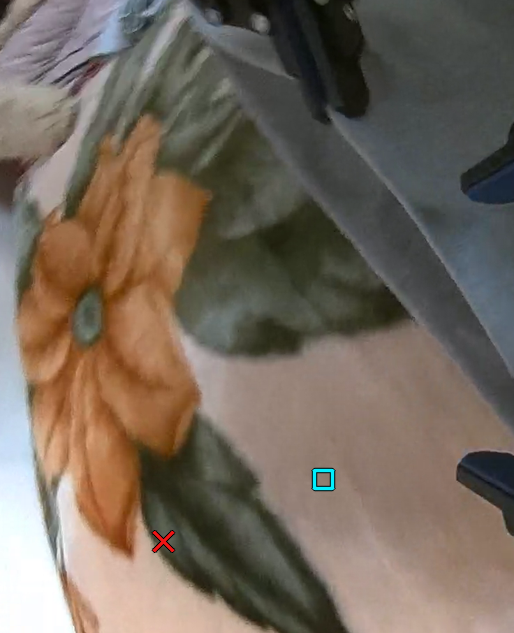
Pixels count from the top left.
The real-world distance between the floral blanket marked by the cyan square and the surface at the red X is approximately 8.2 inches.
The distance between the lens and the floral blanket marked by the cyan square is 8.3 inches.
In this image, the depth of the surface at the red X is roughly 13.2 inches.
